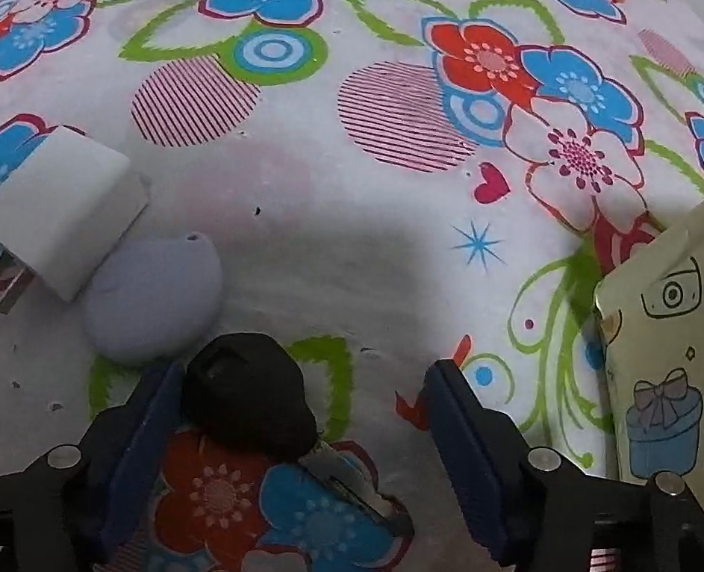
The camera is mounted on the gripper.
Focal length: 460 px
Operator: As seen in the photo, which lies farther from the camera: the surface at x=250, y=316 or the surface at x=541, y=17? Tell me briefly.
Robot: The surface at x=541, y=17 is further away.
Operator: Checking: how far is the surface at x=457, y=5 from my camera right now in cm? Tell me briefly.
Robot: It's about 21.7 centimetres away.
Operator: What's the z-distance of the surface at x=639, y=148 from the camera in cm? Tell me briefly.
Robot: That's 18.2 centimetres.
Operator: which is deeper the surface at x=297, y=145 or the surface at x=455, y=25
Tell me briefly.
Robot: The surface at x=455, y=25 is further.
